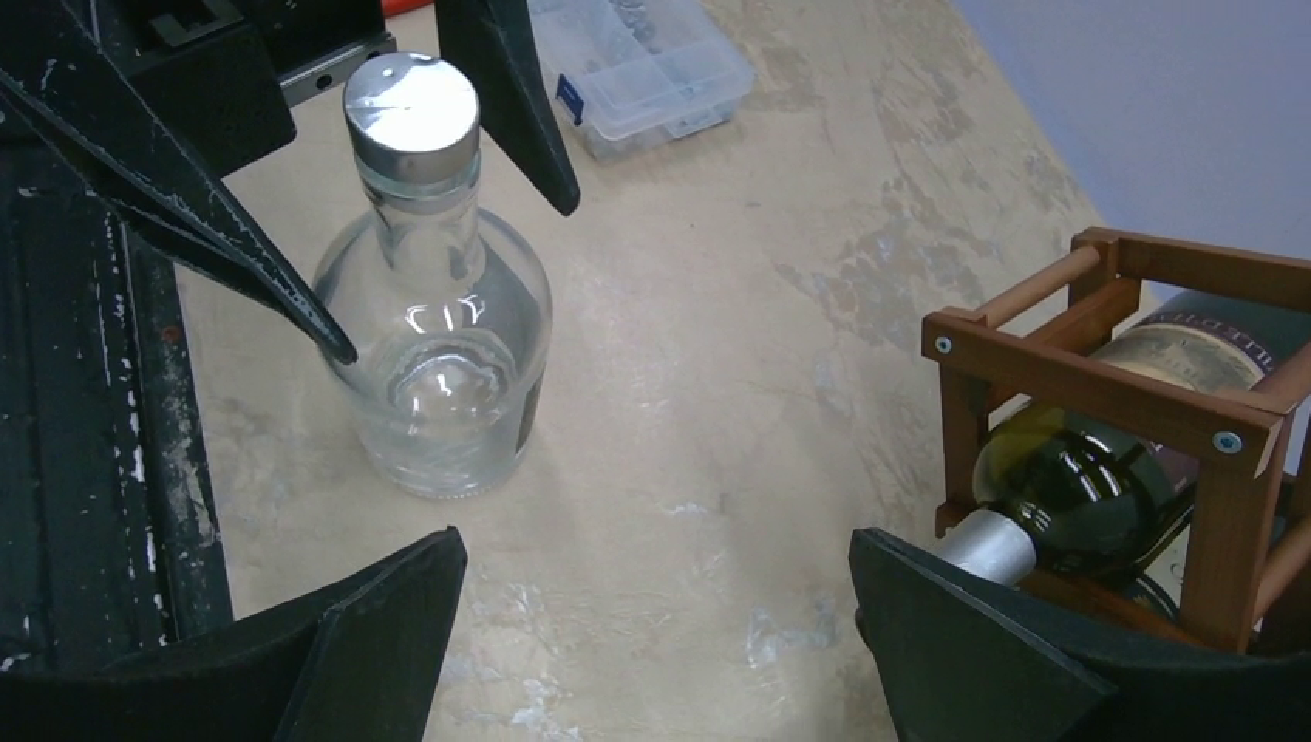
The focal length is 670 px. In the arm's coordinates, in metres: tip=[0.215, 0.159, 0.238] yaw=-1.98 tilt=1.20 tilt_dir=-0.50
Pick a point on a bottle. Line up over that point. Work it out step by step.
Bottle: pixel (430, 282)
Spot straight below the gripper: (550, 637)
Offset right in the image ≈ -0.063 m
Offset up in the image ≈ 0.093 m
Image right, in the arm's axes = (cos(yaw), sin(yaw)) = (cos(-1.98), sin(-1.98)) = (-0.398, -0.917)
Image up, in the arm's axes = (-sin(yaw), cos(yaw)) = (0.917, -0.398)
Move = offset right × image right + offset up × image up = -0.063 × (-0.398, -0.917) + 0.093 × (0.917, -0.398) = (0.110, 0.021) m
Target = tip + move = (0.215, 0.159) + (0.110, 0.021) = (0.325, 0.180) m
Length of the move = √(0.110² + 0.021²) = 0.112 m
Lined up before moving (within 0.02 m)? 0.112 ≥ 0.02, so no
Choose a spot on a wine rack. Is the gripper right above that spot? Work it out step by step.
Wine rack: pixel (1226, 425)
Spot straight below the gripper: (550, 637)
Offset right in the image ≈ 0.182 m
Offset up in the image ≈ 0.045 m
Image right, in the arm's axes = (cos(yaw), sin(yaw)) = (cos(-1.98), sin(-1.98)) = (-0.398, -0.917)
Image up, in the arm's axes = (-sin(yaw), cos(yaw)) = (0.917, -0.398)
Move = offset right × image right + offset up × image up = 0.182 × (-0.398, -0.917) + 0.045 × (0.917, -0.398) = (-0.031, -0.185) m
Target = tip + move = (0.215, 0.159) + (-0.031, -0.185) = (0.184, -0.026) m
Length of the move = √((-0.031)² + (-0.185)²) = 0.188 m
Lined up (within 0.02 m)? 0.188 ≥ 0.02, so no
